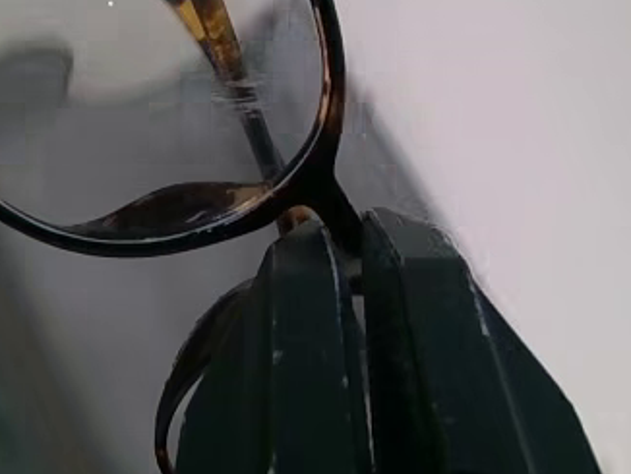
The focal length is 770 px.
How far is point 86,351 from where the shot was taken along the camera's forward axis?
149mm

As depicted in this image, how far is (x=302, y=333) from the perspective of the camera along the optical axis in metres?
0.069

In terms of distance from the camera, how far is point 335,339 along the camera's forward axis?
0.227 feet

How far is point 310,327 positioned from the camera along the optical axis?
2.76 inches

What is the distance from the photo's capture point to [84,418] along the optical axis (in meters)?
0.145

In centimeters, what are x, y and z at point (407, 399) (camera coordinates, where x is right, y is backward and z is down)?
(0.8, -6.7, 1.4)

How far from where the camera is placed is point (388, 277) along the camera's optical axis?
0.077 meters

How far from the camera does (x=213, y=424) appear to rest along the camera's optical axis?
0.064 meters

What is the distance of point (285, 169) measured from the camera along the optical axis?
107 mm

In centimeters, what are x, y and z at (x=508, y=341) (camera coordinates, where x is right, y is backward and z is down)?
(1.7, -7.1, 0.9)

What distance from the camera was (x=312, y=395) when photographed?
0.210 feet

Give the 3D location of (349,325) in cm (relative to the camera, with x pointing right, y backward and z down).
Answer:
(0.3, -7.3, 0.8)
